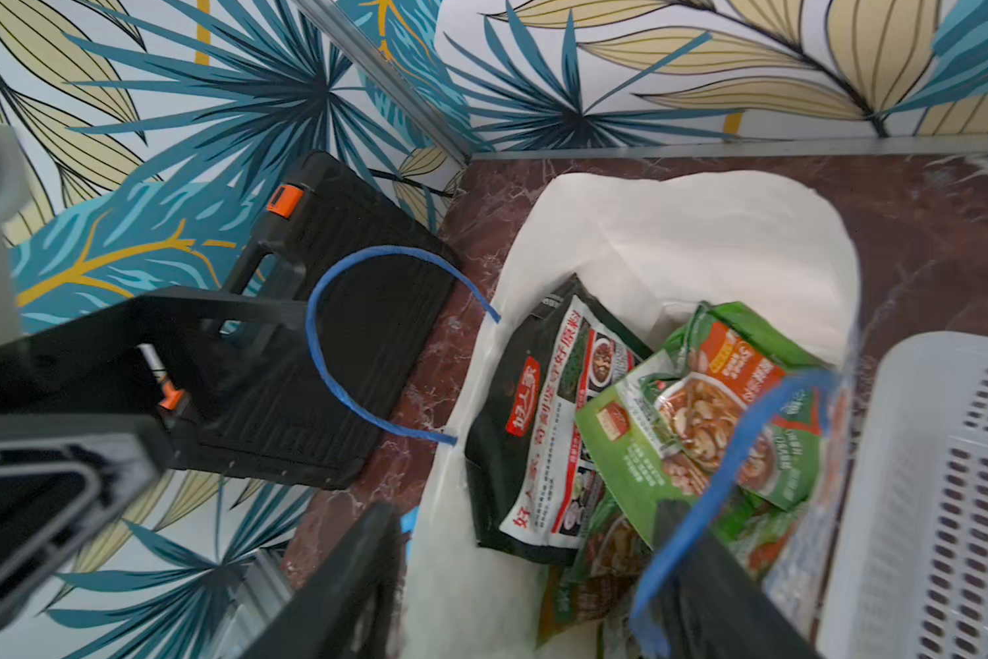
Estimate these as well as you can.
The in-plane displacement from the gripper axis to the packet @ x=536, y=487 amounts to 0.7 cm right and 17.3 cm down.
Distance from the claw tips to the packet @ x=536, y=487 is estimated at 22.8 cm.
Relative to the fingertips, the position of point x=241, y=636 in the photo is lower.
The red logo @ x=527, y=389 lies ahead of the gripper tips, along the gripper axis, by 17.4 cm.
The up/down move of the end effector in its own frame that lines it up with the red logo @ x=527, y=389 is 11.5 cm down.
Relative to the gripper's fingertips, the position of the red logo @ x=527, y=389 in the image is higher.
